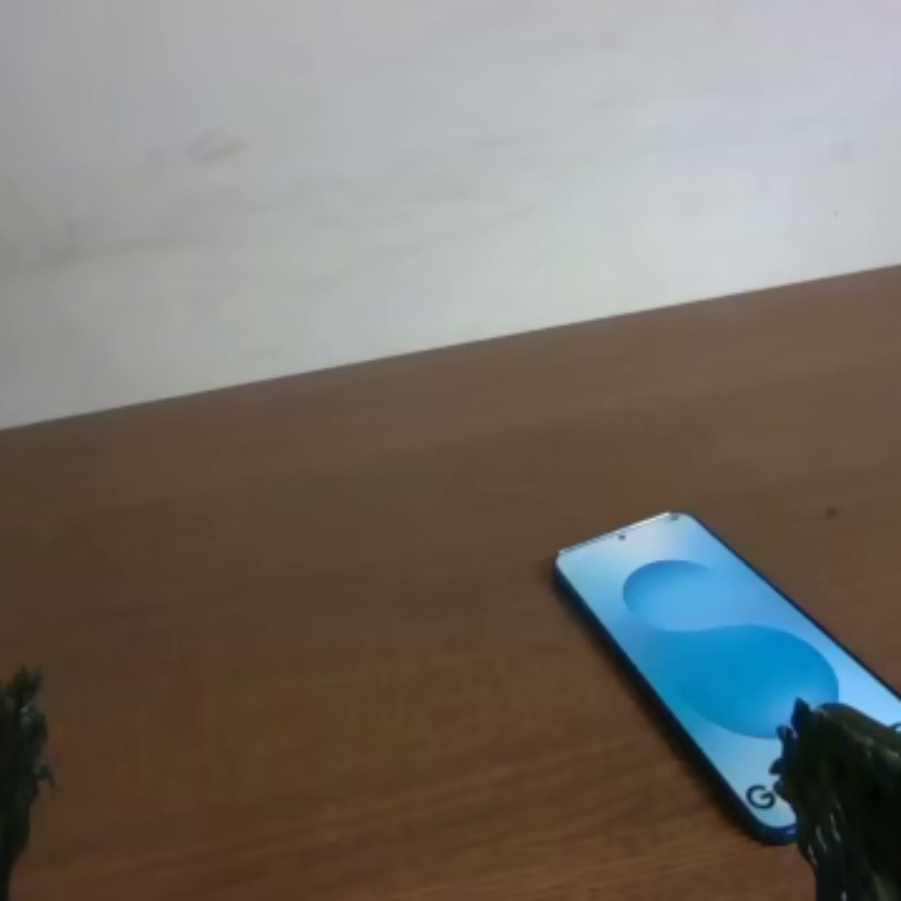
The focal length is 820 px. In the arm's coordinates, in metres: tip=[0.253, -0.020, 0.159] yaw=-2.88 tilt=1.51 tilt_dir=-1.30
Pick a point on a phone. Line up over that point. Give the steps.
Phone: at (729, 654)
Where the gripper would land: below the image
Offset right in the image ~ 0.093 m
Offset up in the image ~ 0.170 m
Image right, in the arm's axes = (cos(yaw), sin(yaw)) = (cos(-2.88), sin(-2.88)) = (-0.966, -0.259)
Image up, in the arm's axes = (-sin(yaw), cos(yaw)) = (0.259, -0.966)
Move = offset right * image right + offset up * image up = 0.093 * (-0.966, -0.259) + 0.170 * (0.259, -0.966) = (-0.046, -0.188) m
Target = tip + move = (0.253, -0.020) + (-0.046, -0.188) = (0.207, -0.208) m
Distance to move = sqrt((-0.046)**2 + (-0.188)**2) = 0.194 m
Already lined up (within 0.02 m)? 0.194 >= 0.02, so no
